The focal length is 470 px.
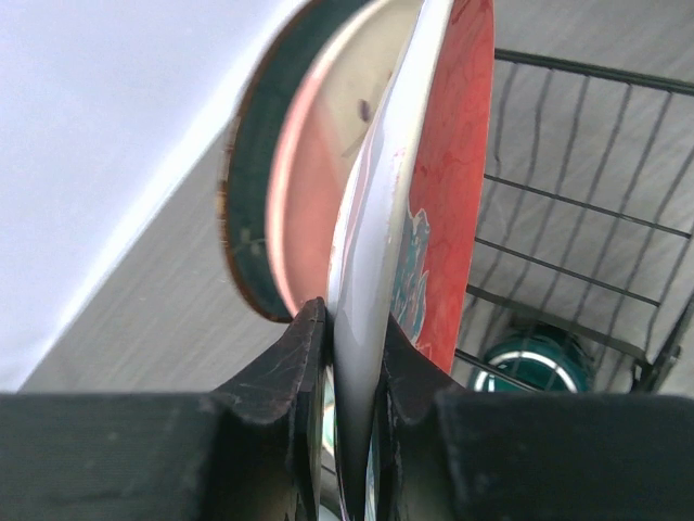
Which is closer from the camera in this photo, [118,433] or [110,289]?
[118,433]

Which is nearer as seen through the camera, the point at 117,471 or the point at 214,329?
the point at 117,471

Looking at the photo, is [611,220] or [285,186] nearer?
[285,186]

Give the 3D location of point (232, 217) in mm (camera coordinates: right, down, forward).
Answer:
(-54, -20, 226)

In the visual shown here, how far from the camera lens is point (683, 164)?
36.6 cm

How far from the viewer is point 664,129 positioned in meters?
0.37

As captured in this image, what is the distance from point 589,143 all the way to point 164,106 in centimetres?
44.9

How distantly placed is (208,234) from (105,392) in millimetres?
317

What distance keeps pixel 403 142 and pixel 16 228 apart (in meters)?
0.60

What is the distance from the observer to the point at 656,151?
374 millimetres

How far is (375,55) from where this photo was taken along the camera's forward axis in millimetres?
233

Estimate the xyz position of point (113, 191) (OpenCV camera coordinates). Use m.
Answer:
(-0.295, -0.087, 0.597)

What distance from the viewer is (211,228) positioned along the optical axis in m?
0.60

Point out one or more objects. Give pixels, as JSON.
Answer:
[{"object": "red-patterned plate", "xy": [460, 152]}]

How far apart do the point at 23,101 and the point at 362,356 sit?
1.607 ft

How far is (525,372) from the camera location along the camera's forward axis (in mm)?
320

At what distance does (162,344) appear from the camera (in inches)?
25.78

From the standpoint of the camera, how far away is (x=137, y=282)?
67.7 centimetres
